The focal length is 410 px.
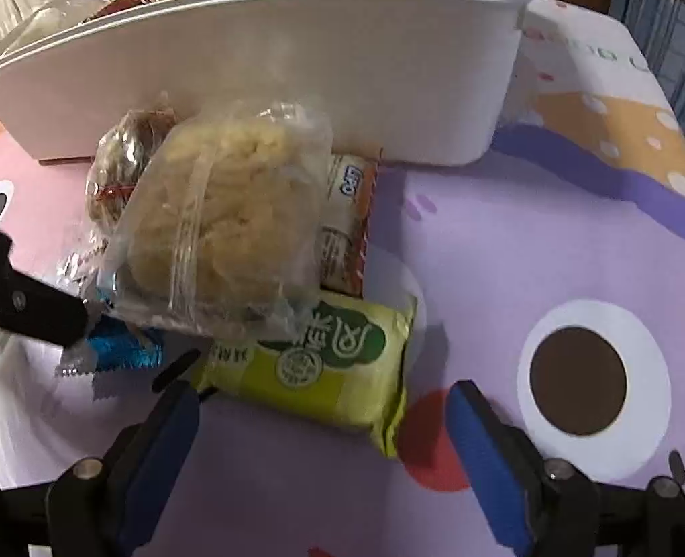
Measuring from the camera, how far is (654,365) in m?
0.120

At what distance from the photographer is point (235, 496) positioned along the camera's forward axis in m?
0.113

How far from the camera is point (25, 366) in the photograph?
14.2 centimetres

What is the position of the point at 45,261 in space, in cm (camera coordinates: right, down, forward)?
(-15.3, -0.9, 17.2)

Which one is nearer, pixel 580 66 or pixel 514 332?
pixel 514 332

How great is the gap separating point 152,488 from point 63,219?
0.177 m

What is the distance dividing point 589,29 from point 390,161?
0.270 metres

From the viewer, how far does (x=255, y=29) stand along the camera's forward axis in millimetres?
123

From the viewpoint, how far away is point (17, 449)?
0.397ft

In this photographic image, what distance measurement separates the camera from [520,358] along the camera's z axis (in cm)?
12.9

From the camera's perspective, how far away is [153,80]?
5.85 inches

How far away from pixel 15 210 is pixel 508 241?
0.918ft

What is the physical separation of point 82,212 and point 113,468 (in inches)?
6.55

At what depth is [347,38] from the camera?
122 millimetres

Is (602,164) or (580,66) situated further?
(580,66)

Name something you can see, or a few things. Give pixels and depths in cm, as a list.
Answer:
- cartoon-print cloth (611,446): 10.8 cm
- pale puffed snack bag (220,225): 10.7 cm
- white bin (320,76): 13.9 cm
- green packet (328,364): 11.5 cm

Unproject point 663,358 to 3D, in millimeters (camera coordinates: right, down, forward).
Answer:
(124, 30, 121)

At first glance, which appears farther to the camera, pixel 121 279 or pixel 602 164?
pixel 602 164
